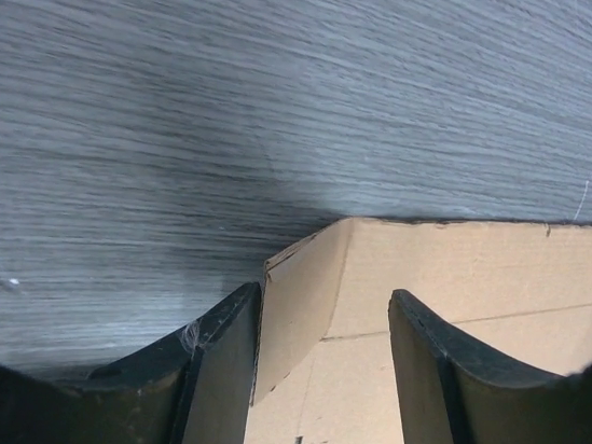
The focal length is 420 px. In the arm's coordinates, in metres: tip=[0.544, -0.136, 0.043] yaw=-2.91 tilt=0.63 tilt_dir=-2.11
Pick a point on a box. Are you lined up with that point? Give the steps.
Box: at (560, 297)
Spot straight below the gripper: (304, 271)
Gap right in the image ≈ 0.180 m
Gap up in the image ≈ -0.065 m
Image right, in the arm's axes = (cos(yaw), sin(yaw)) = (cos(-2.91), sin(-2.91)) = (-0.973, -0.230)
Image up, in the arm's axes = (-sin(yaw), cos(yaw)) = (0.230, -0.973)
Move = gap right * image right + gap up * image up = 0.180 * (-0.973, -0.230) + (-0.065) * (0.230, -0.973) = (-0.190, 0.022) m
Goal = tip + move = (0.544, -0.136) + (-0.190, 0.022) = (0.354, -0.114) m
Distance to move = sqrt((-0.190)^2 + 0.022^2) = 0.191 m
Lined up (within 0.02 m)? 0.191 >= 0.02, so no
